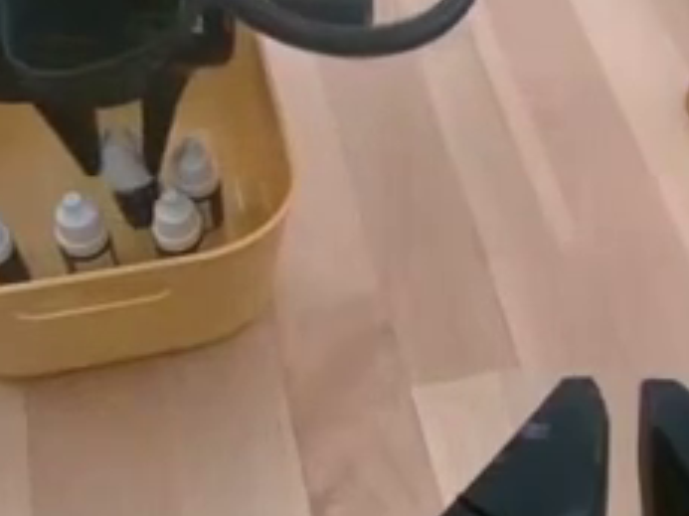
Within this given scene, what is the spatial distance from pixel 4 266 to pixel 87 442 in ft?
0.24

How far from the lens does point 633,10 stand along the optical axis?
20.35 inches

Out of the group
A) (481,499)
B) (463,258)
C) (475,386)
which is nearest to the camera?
(481,499)

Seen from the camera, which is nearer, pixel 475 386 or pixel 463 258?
pixel 475 386

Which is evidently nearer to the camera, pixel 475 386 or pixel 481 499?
pixel 481 499

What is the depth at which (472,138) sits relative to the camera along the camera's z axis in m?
0.46

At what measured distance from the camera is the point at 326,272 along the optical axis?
41.4 centimetres

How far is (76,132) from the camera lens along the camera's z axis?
14.12 inches

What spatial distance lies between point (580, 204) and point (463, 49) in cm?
10.9

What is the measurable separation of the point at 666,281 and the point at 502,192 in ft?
0.28

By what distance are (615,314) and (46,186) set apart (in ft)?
0.81

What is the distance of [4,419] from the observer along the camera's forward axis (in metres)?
0.38

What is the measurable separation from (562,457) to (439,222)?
35.2 cm

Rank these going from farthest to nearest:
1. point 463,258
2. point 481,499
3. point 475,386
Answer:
1. point 463,258
2. point 475,386
3. point 481,499

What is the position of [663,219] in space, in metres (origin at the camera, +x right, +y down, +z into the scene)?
(0.149, -0.018, 0.436)

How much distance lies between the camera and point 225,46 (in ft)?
1.09

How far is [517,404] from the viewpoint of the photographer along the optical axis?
1.247 feet

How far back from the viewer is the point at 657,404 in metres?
0.10

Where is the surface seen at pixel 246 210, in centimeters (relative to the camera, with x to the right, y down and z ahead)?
(-3.9, -2.0, 41.9)

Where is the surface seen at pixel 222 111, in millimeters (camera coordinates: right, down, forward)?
(-52, -65, 448)

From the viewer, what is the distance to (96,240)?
1.260 feet

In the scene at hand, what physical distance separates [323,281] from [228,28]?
0.12 m
